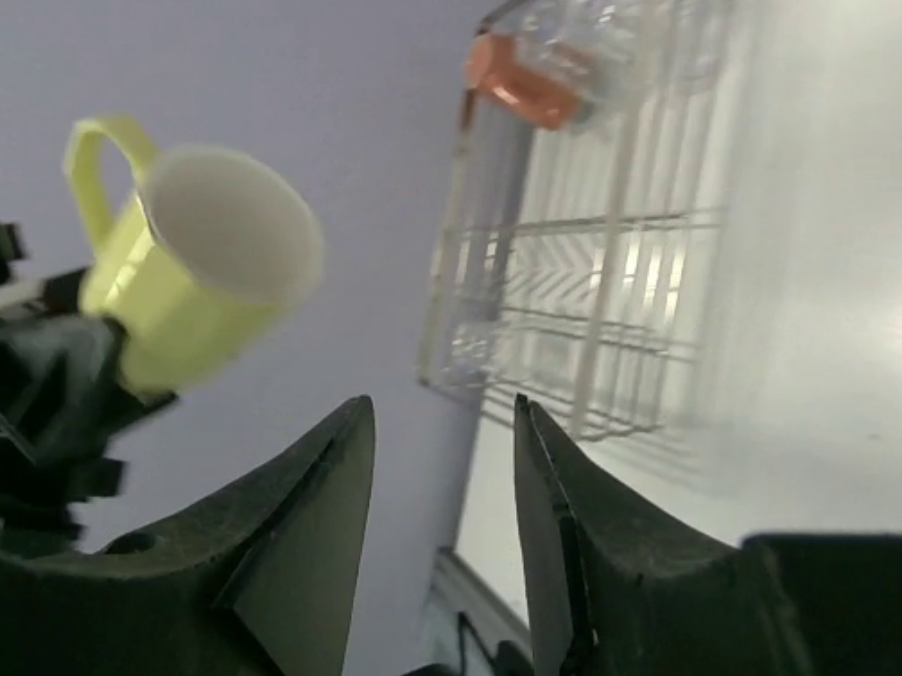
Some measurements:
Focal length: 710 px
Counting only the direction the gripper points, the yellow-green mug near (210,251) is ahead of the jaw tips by 12.4 cm.
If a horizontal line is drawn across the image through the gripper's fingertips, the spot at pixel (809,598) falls below it.
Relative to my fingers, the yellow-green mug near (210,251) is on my left.
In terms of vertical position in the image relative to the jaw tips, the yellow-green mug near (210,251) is further up.
